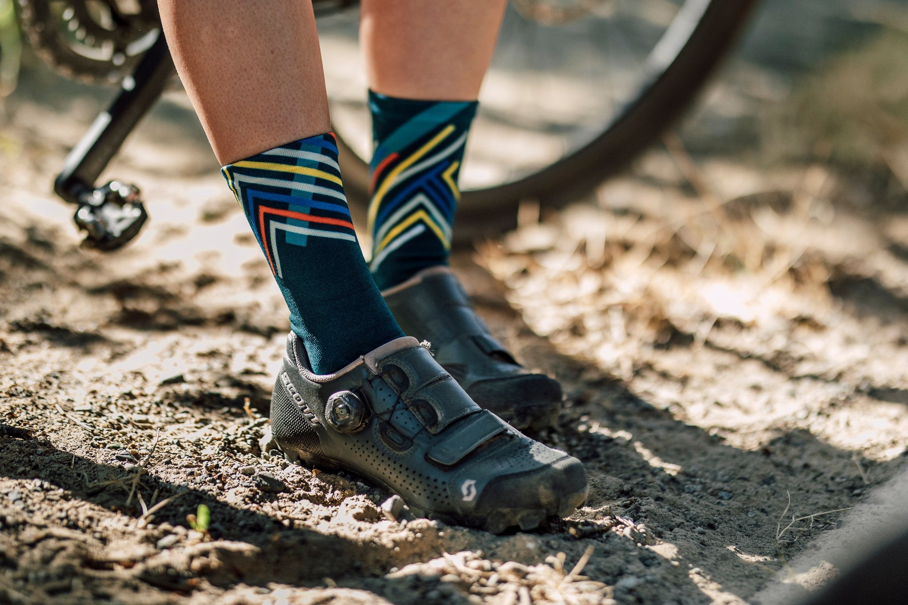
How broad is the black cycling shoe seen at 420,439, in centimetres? about 10.1 centimetres
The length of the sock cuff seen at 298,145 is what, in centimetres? about 9.1 centimetres
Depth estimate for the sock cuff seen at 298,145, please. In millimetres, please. about 804 millimetres
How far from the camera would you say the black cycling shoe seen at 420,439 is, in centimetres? about 81.6 centimetres
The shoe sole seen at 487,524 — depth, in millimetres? about 792 millimetres
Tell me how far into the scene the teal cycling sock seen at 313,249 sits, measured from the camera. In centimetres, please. about 81.0 centimetres
